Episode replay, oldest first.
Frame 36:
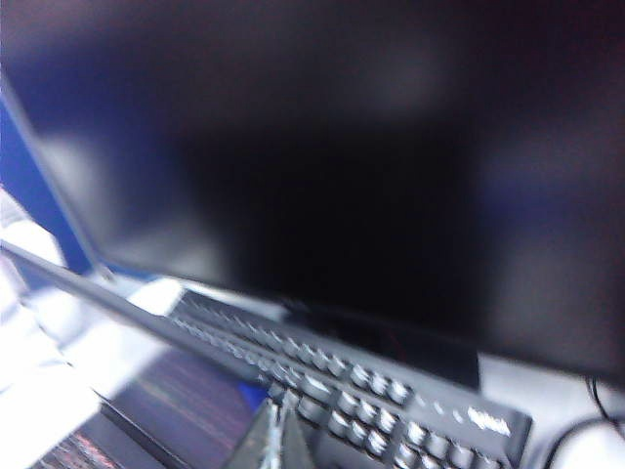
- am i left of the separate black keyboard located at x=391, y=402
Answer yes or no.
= yes
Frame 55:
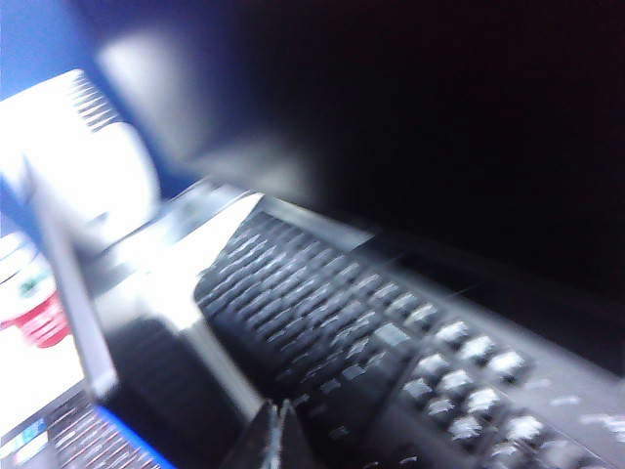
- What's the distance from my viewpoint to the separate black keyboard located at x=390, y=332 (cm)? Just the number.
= 32.3
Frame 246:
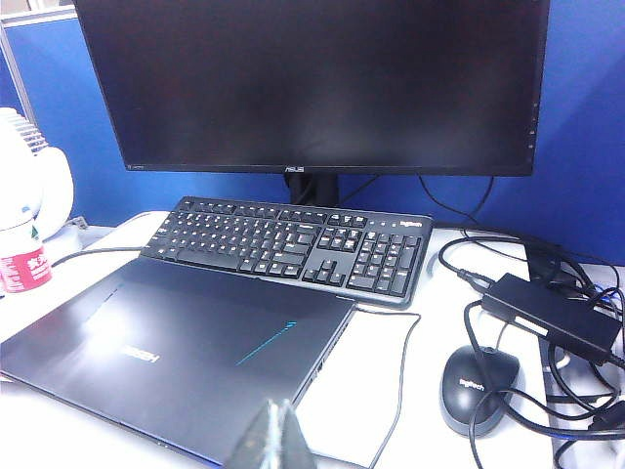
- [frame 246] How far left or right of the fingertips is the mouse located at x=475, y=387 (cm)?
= right by 13.8
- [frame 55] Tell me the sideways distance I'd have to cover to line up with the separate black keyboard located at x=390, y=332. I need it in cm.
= right by 5.8
